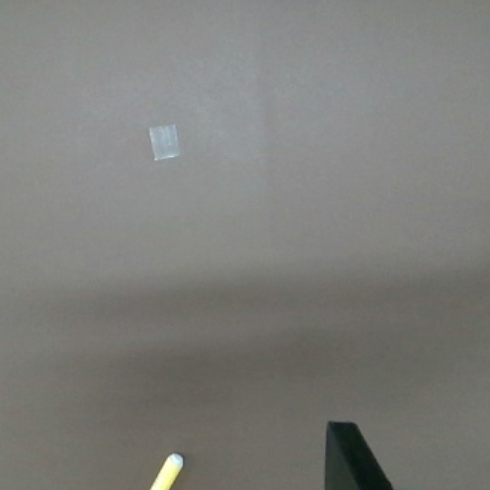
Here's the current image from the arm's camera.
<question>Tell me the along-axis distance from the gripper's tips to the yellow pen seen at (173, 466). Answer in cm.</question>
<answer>36.2</answer>
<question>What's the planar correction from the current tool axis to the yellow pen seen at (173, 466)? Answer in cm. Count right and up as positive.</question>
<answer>[-0.8, -20.7]</answer>
